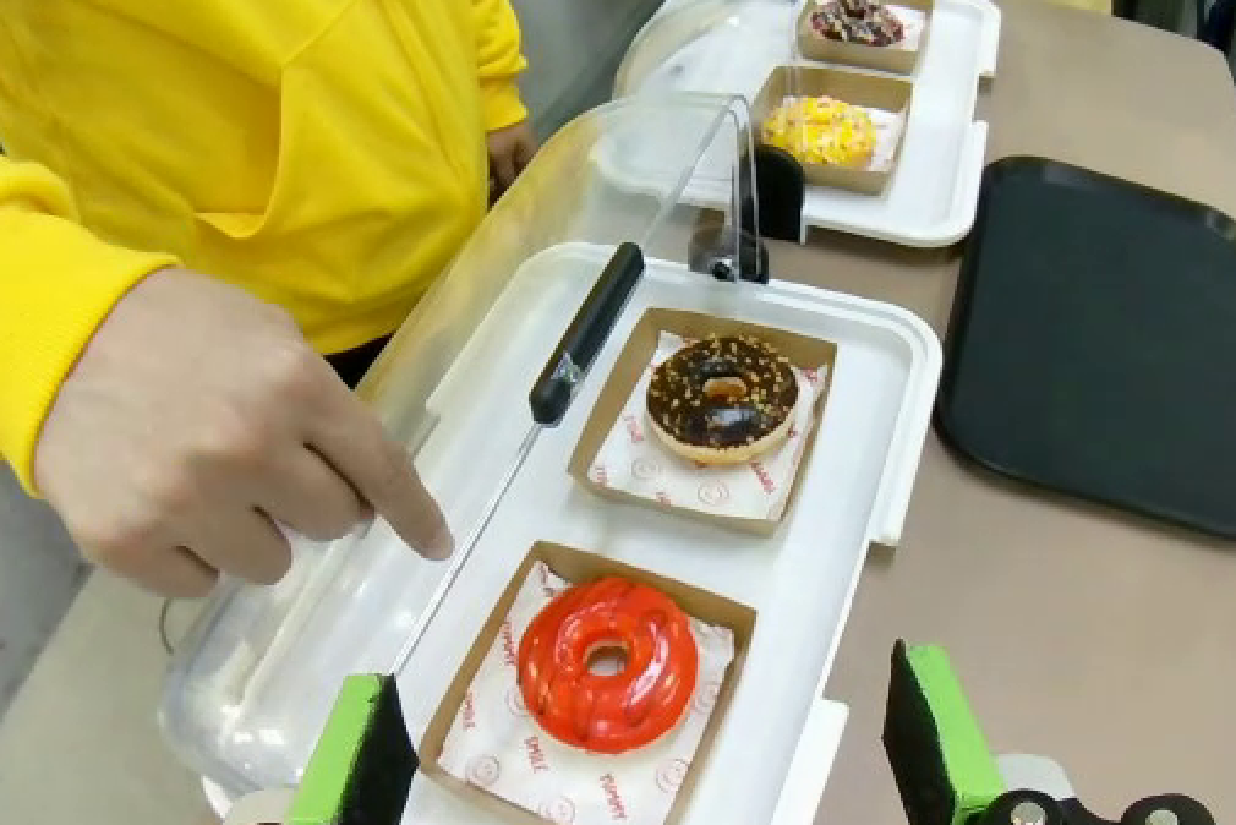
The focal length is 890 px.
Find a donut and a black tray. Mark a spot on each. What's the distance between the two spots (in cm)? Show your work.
Donut: pixel (613, 615), depth ≈ 44.2 cm
Black tray: pixel (1112, 375), depth ≈ 53.9 cm
Offset in the image plane ≈ 37.6 cm
Depth offset = 53.9 − 44.2 = 9.7 cm
Total distance = √(offset in the image plane² + depth offset²) = √(37.6² + 9.7²) = 38.8 cm
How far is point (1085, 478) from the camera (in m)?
0.493
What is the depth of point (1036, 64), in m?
0.799
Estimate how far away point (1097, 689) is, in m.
0.410
